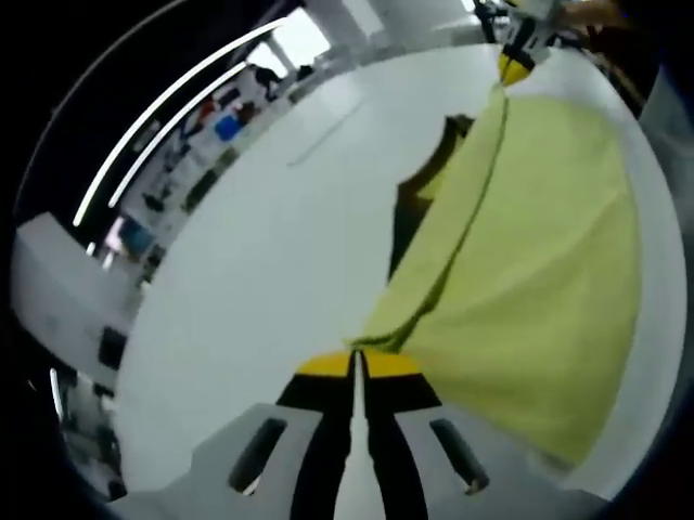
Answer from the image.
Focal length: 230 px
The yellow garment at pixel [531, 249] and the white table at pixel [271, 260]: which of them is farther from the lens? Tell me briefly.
The white table lies farther out.

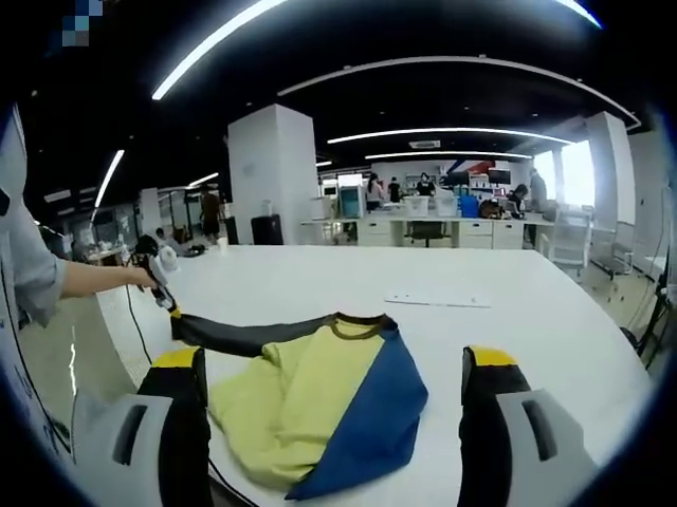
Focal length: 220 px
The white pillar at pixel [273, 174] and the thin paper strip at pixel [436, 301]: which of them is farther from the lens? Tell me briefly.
The white pillar lies farther out.

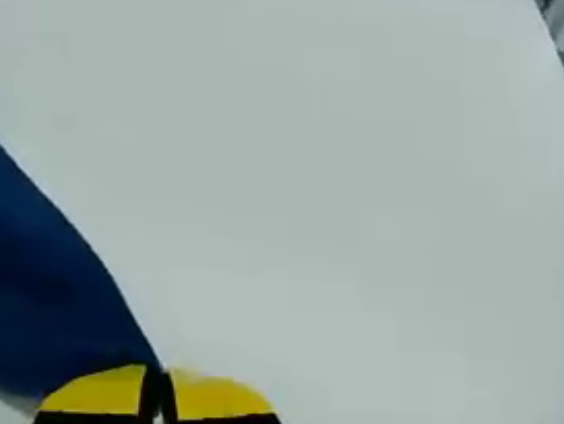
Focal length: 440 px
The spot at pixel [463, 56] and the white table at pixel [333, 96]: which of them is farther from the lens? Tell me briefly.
The spot at pixel [463, 56] lies farther out.

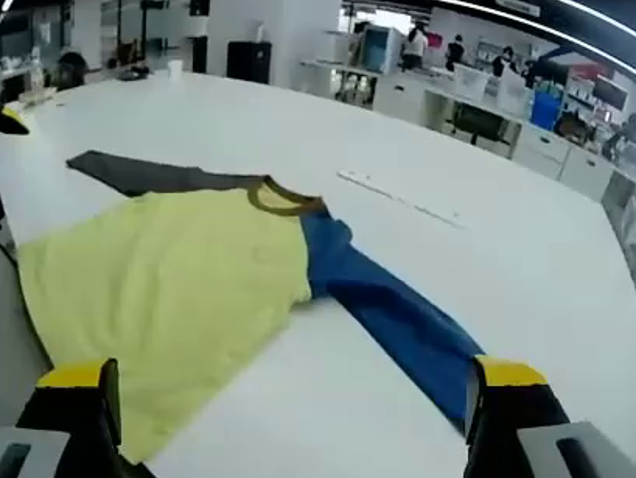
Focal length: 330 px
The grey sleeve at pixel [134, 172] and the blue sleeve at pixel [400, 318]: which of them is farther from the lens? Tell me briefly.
The grey sleeve lies farther out.

